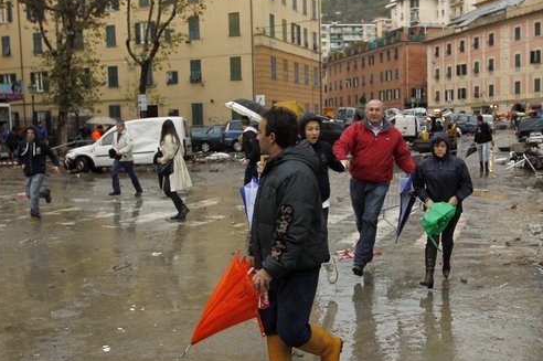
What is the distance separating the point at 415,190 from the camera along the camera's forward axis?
23.8ft

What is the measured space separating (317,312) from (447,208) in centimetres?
180

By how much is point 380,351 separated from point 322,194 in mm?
2138

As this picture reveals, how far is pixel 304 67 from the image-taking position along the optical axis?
2140 inches

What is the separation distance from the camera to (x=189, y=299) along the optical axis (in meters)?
6.94

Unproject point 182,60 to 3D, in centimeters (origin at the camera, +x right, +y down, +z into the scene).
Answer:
(-635, -873, 5085)

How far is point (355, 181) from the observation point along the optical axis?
7.60m

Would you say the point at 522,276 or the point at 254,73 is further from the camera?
the point at 254,73

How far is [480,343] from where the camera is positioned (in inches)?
201

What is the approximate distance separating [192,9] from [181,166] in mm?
34208

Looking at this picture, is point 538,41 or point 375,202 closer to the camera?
point 375,202

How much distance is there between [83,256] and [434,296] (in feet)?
16.5

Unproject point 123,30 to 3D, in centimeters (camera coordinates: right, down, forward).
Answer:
(-1093, -1115, 5277)

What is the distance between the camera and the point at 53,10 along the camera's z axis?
3238 centimetres

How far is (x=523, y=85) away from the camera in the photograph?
227ft

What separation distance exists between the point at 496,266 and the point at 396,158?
6.05 ft

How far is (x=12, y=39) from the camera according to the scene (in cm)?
5671

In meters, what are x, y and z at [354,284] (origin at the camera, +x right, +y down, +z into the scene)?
(0.92, 1.15, 7.33)

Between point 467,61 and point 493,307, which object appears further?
point 467,61

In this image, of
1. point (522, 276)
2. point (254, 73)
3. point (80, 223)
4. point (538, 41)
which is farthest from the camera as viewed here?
point (538, 41)

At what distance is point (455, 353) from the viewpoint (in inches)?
193

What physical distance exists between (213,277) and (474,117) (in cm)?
4920

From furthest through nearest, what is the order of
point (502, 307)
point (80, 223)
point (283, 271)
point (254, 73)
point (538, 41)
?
1. point (538, 41)
2. point (254, 73)
3. point (80, 223)
4. point (502, 307)
5. point (283, 271)
